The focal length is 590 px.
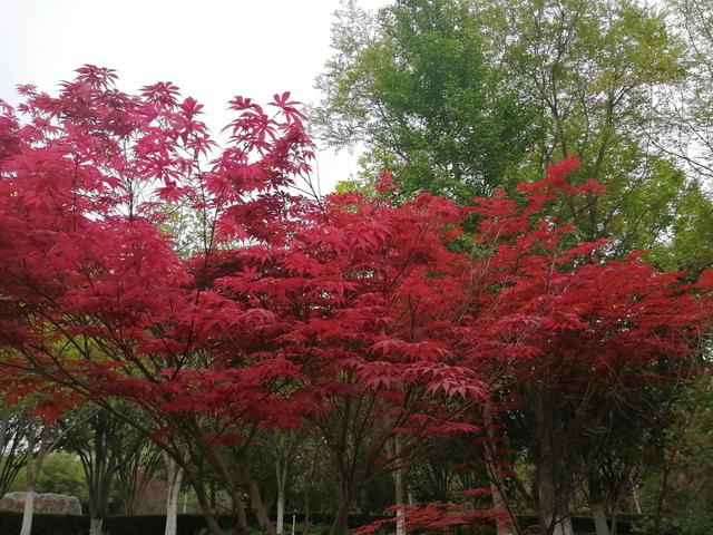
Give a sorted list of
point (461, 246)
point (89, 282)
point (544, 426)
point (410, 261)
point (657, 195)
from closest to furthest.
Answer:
1. point (89, 282)
2. point (410, 261)
3. point (544, 426)
4. point (461, 246)
5. point (657, 195)

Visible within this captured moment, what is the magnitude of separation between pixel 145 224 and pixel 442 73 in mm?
10373

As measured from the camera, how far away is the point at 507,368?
5660 mm

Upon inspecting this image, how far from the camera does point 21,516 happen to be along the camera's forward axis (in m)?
20.5

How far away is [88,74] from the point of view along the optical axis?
6262 mm

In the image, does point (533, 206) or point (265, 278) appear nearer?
point (265, 278)

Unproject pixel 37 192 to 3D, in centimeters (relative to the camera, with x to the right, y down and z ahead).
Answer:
(-245, -58, 454)

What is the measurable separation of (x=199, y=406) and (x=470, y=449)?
16.3ft

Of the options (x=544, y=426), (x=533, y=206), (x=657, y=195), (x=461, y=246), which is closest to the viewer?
(x=533, y=206)

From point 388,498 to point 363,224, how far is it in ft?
72.2

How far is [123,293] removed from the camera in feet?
15.6

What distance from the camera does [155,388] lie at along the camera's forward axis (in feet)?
17.2

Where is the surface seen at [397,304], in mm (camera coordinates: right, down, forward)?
(397, 364, 5773)

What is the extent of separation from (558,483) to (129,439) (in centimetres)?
1779

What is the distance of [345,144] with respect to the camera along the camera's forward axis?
651 inches

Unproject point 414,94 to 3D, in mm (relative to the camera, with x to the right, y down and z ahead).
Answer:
(1355, -4015, 13719)

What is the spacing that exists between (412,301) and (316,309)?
940 millimetres

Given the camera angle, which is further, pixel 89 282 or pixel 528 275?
pixel 528 275

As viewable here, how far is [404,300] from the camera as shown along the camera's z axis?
5.71 meters

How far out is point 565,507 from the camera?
921 cm

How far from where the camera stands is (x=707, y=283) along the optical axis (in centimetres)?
696

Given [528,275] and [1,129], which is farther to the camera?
[528,275]

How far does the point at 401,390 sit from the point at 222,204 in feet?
8.53
